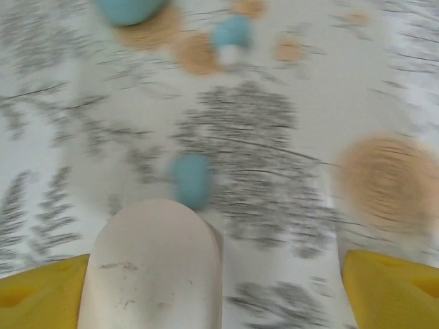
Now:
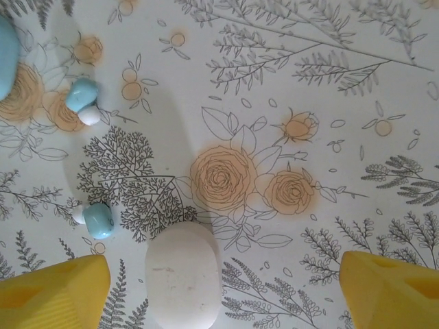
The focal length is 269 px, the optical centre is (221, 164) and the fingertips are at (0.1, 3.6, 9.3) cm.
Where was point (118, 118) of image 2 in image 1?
[255, 75]
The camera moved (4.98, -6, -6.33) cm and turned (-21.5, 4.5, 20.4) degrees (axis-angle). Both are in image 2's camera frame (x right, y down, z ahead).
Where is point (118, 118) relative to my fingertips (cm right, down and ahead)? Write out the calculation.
In image 1: (255, 75)
Lens distortion: small
Corrected for the turn = (255, 75) rotated by (21.5, -4.5, -20.4) degrees = (178, -62)
Parallax in y = -62 − 118 = -180 px
Pixels from centre = -62 − 164 = -226 px
Depth = (focal length × move down − pixels from centre × move ahead) / parallax = (269 × (-6) − (-226) × (-6.33)) / (-180) = (-1614 − 1430.58) / (-180) = -3044.58 / (-180) = 16.9 cm
Right of the camera = (x − centre x) × depth / focal length = (118 − 221) × 16.9 / 269 = -6.5 cm
Down from the camera = (y − centre y) × depth / focal length = (118 − 164) × 16.9 / 269 = -2.9 cm
Offset = (right, down, depth) − fingertips = (-6.5, -2.9, 16.9) − (0.1, 3.6, 9.3) = (-6.6, -6.5, 7.6) cm
Would the fingertips close on that exact spot? no
